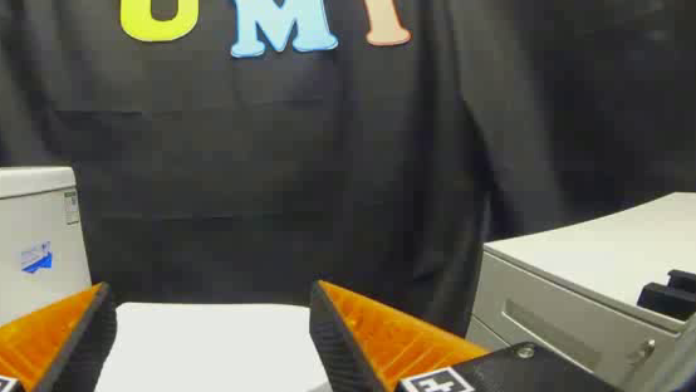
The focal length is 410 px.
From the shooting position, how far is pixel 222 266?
1.215 meters

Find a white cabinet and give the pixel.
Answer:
(614,275)

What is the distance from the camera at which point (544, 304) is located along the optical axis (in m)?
0.436

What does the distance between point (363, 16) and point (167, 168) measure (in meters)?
0.918

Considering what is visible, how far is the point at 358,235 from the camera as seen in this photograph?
4.415 feet

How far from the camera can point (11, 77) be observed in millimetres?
952

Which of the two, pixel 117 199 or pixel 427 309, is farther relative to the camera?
pixel 427 309

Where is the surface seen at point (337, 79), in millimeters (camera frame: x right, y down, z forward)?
(-26, -440, 1326)

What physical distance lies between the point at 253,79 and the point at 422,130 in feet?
2.005

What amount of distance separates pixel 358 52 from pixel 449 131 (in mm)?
440

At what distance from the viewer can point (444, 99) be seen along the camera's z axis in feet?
4.454

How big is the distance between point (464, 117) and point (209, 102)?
0.845 meters

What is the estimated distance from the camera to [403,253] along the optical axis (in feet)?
4.587

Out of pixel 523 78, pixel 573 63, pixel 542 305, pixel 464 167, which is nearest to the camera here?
pixel 542 305

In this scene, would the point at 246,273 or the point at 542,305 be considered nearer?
the point at 542,305

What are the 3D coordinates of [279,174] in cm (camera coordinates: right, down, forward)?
(-21.3, -7.8, 127.0)

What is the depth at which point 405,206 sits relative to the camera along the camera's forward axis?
1.395 meters

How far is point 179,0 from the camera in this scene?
1.171 metres
